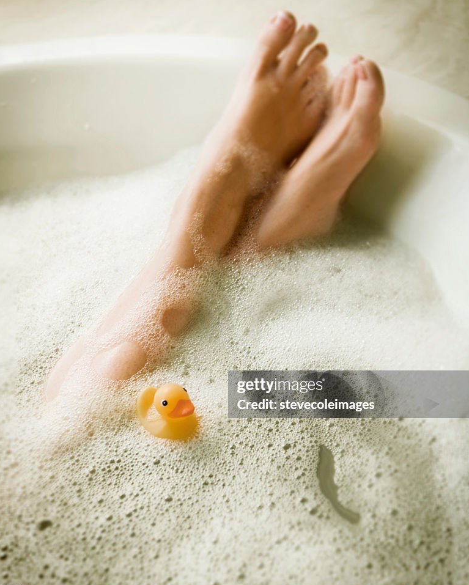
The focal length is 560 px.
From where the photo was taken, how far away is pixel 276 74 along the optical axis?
95 centimetres

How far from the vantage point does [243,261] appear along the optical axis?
941mm

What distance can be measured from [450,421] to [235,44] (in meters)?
0.73

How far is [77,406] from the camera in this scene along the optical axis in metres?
0.76

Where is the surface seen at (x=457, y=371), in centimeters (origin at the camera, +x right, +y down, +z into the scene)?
(32, 11, 80)

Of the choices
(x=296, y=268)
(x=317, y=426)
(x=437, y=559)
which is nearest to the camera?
(x=437, y=559)

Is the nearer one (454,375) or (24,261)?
(454,375)

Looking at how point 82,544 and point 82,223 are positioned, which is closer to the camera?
point 82,544

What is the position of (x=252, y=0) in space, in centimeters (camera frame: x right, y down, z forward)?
(4, -70, 133)

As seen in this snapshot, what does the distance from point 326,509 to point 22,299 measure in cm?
59

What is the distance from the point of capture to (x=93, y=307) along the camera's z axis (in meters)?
0.90

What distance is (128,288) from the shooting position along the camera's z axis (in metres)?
0.86

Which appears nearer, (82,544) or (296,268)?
(82,544)

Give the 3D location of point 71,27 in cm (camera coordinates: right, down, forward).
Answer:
(-38, -61, 127)

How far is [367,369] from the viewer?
32.6 inches

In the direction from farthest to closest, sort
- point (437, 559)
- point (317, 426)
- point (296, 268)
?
point (296, 268) > point (317, 426) > point (437, 559)

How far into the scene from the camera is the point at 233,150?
0.94 m

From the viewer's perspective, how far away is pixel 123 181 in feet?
3.60

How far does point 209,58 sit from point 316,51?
19 cm

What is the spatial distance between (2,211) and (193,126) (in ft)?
1.34

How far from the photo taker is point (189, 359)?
2.76ft

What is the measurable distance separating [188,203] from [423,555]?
0.59 m

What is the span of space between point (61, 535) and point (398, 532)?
40cm
